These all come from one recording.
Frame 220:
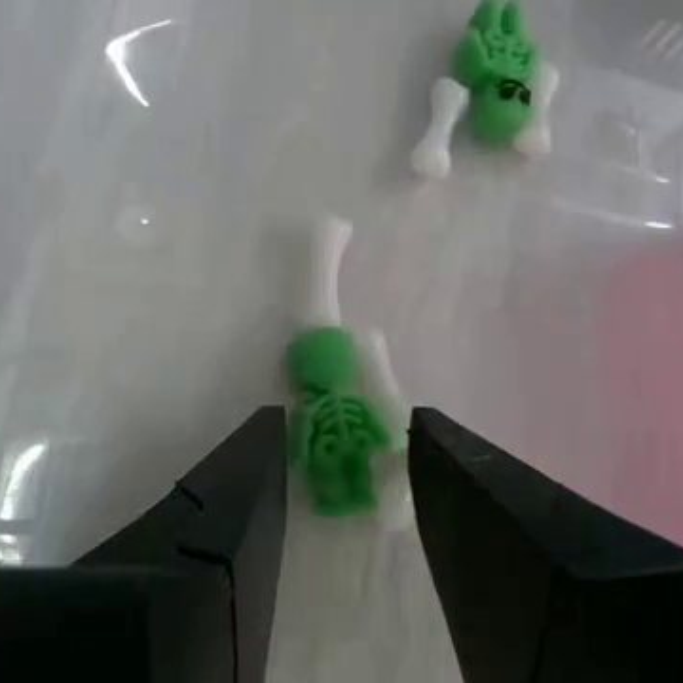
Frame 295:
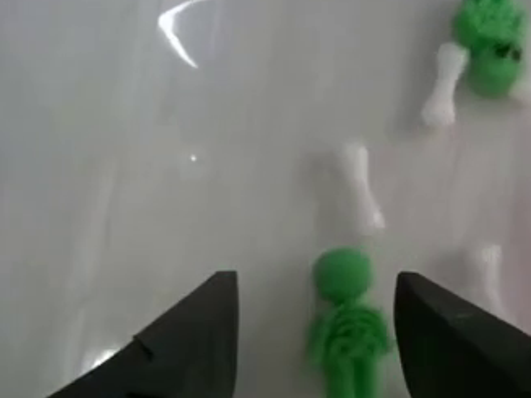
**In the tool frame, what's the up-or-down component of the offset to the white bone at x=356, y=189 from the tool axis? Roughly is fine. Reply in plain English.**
Jog 15 mm up.

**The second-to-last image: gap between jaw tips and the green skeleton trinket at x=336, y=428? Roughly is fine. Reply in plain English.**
I'd put it at 6 mm.

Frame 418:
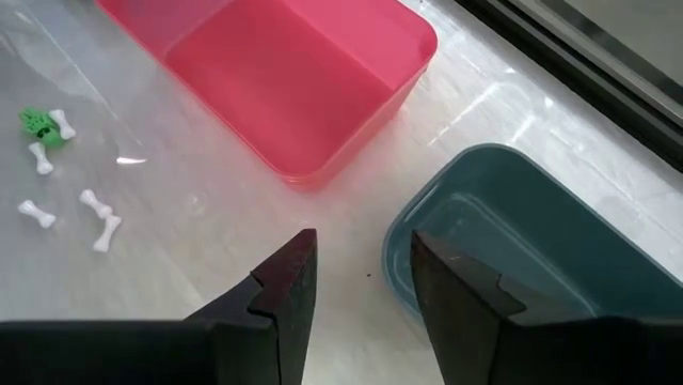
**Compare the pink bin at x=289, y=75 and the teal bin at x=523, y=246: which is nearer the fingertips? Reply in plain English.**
It's the teal bin.

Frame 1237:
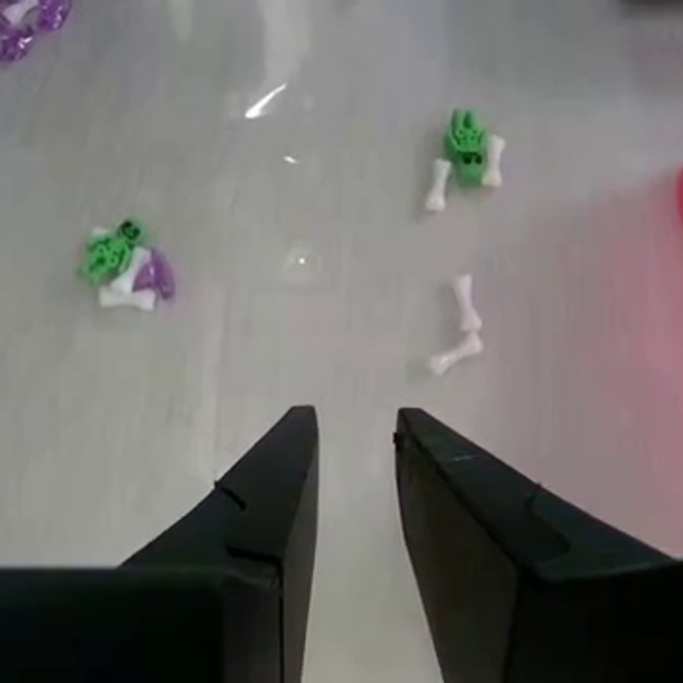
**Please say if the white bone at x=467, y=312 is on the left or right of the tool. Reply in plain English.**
Right for the white bone at x=467, y=312.

